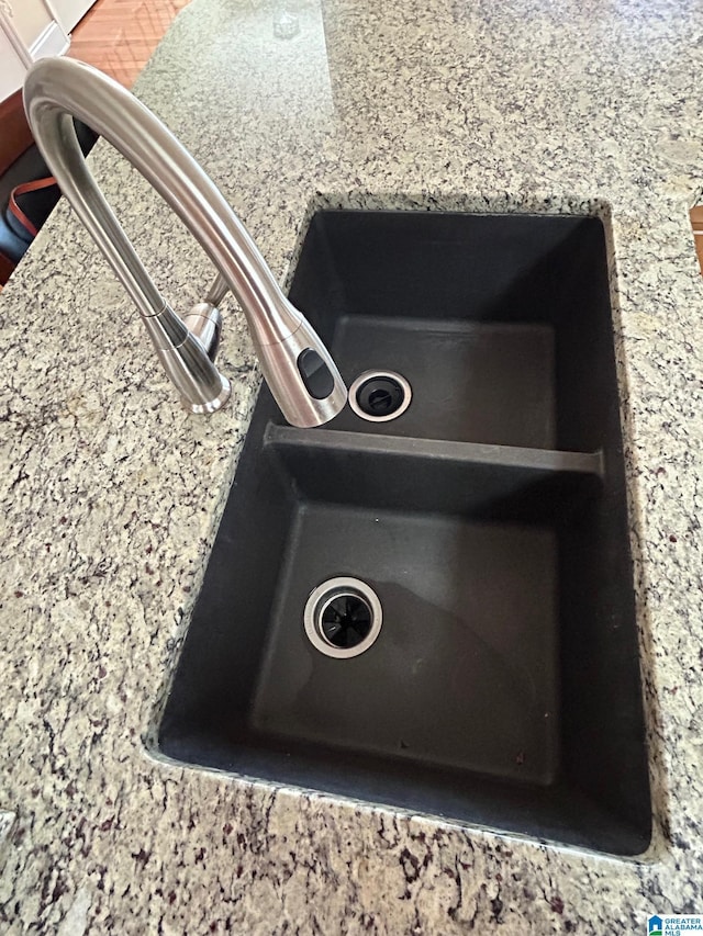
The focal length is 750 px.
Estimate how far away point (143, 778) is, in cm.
64.5
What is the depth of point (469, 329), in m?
1.134
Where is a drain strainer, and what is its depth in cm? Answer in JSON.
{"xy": [343, 617], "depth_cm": 93.6}
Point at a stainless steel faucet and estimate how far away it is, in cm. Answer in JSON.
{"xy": [209, 226], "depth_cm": 53.8}
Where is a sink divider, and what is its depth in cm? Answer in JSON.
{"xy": [436, 475], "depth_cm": 90.7}
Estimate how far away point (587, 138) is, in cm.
97.4
